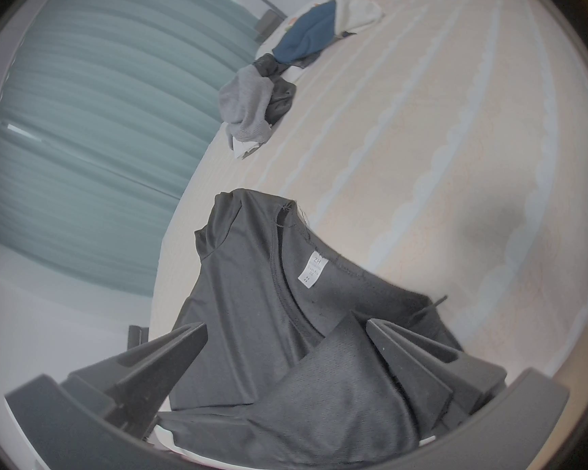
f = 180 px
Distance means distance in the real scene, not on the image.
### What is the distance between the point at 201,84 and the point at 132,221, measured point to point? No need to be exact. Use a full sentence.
The distance from the point at 201,84 to the point at 132,221 is 1468 millimeters.

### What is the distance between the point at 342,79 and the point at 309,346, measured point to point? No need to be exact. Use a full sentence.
The distance from the point at 342,79 to the point at 309,346 is 374 millimeters.

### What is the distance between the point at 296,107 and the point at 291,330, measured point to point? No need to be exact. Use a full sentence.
The distance from the point at 296,107 to the point at 291,330 is 372 millimeters.

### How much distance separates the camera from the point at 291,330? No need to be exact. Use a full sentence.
In this image, the depth of the point at 291,330 is roughly 148 millimeters.

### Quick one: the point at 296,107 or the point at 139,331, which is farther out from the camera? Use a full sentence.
Looking at the point at 139,331 and the point at 296,107, the one further back is the point at 139,331.

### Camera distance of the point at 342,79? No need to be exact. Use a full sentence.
The point at 342,79 appears at a camera distance of 231 millimeters.

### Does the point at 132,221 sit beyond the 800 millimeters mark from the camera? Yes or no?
Yes

